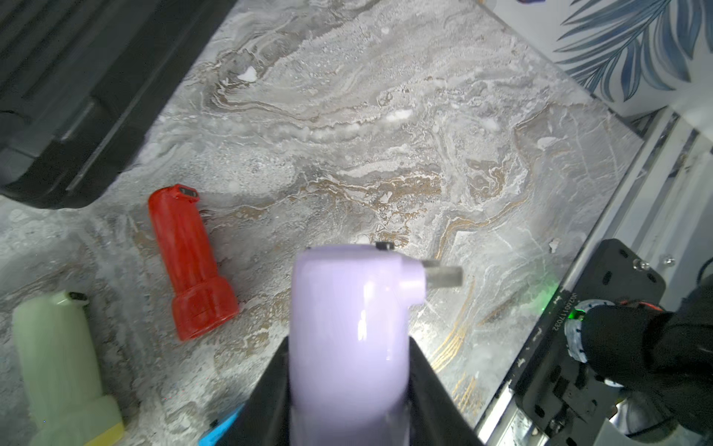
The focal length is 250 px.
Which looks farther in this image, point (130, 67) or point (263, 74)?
point (263, 74)

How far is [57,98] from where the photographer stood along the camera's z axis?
0.173 meters

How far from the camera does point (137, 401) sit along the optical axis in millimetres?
206

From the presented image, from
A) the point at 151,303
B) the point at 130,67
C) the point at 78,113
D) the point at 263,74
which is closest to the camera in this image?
the point at 78,113

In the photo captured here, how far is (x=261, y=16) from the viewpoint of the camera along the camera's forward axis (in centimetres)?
29.3

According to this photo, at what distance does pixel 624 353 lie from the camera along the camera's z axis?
0.648 feet

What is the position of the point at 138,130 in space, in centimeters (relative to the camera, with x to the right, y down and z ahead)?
(-20.0, -7.0, 23.4)

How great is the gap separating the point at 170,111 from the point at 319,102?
0.509 ft

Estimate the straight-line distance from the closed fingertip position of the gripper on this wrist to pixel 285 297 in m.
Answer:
0.153

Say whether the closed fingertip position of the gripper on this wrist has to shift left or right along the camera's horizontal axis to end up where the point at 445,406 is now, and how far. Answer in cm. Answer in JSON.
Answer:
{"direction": "right", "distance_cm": 2.4}

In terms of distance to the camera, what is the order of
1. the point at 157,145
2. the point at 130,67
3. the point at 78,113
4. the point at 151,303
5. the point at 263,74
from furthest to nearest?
the point at 263,74
the point at 157,145
the point at 151,303
the point at 130,67
the point at 78,113

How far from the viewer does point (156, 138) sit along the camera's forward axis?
0.253 m

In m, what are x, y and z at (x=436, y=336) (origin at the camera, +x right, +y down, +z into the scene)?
(0.081, 0.112, 0.238)

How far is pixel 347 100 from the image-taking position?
0.281m

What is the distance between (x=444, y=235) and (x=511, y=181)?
3.97 inches

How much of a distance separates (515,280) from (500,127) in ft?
0.536

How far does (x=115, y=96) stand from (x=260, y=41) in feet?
0.511

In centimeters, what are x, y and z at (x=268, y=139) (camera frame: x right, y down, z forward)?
(-8.8, -7.1, 26.3)

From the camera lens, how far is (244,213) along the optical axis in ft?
0.805

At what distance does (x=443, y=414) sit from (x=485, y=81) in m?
0.341

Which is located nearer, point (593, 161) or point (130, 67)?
point (130, 67)

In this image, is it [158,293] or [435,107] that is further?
[435,107]

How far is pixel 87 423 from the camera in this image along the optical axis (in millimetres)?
173

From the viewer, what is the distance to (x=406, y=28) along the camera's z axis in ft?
1.009

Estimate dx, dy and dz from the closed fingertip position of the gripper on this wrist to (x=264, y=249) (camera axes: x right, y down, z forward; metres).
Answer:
(-0.083, -0.016, 0.145)

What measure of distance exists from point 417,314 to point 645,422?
0.209 metres

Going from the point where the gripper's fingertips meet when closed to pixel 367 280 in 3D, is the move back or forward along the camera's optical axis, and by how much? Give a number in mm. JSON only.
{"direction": "back", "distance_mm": 24}
